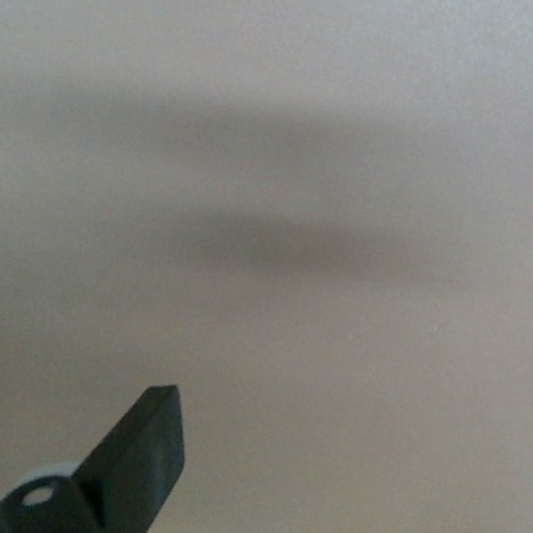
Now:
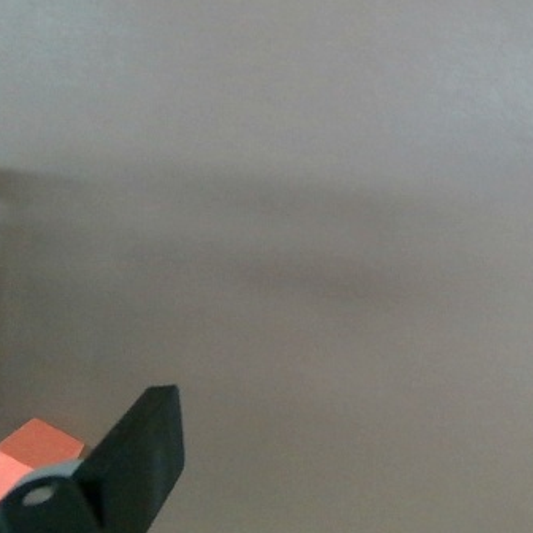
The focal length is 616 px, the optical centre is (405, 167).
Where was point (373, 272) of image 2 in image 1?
[268, 232]
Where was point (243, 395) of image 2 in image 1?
[86, 403]
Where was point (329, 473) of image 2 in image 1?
[212, 502]
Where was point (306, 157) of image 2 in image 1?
[165, 63]
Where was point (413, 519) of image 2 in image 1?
out of view
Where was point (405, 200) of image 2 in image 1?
[313, 129]
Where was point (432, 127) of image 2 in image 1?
[353, 20]
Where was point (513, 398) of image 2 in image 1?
[463, 402]
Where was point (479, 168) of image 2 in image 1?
[423, 83]
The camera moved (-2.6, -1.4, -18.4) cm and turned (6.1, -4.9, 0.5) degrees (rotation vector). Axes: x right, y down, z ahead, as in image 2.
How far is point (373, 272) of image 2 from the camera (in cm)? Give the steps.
In image 1: (268, 232)
Lens distortion: small
With the camera's turn undone = (268, 232) rotated by (-6.1, 4.9, -0.5) degrees = (321, 299)
Disparity in x = 321 - 373 = -52 px
Pixels from centre = 321 - 405 = -84 px
Depth = (focal length * move right - pixels from centre * move ahead) / disparity = (616 * (-2.6) - (-84) * (-18.4)) / (-52) = (-1601.6 - 1545.6) / (-52) = -3147.2 / (-52) = 60.5 cm
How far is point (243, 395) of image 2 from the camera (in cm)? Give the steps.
In image 1: (86, 403)
Lens distortion: small
With the camera's turn undone = (86, 403) rotated by (-6.1, 4.9, -0.5) degrees = (139, 473)
Disparity in x = 139 - 243 = -104 px
Pixels from centre = 139 - 405 = -266 px
Depth = (focal length * move right - pixels from centre * move ahead) / disparity = (616 * (-2.6) - (-266) * (-18.4)) / (-104) = (-1601.6 - 4894.4) / (-104) = -6496 / (-104) = 62.5 cm
